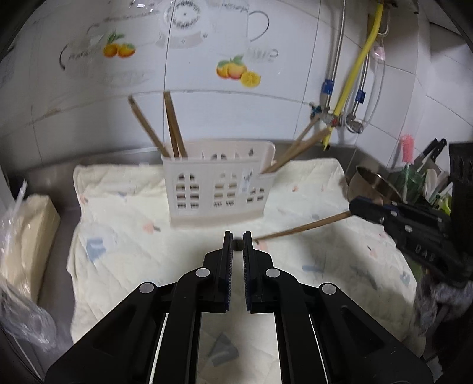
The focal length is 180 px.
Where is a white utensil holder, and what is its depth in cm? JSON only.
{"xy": [217, 185], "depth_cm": 28.6}
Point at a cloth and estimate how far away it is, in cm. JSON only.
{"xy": [125, 244], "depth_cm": 26.2}
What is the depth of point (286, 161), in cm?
30.1
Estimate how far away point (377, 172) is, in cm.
49.7
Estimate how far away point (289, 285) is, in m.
0.071
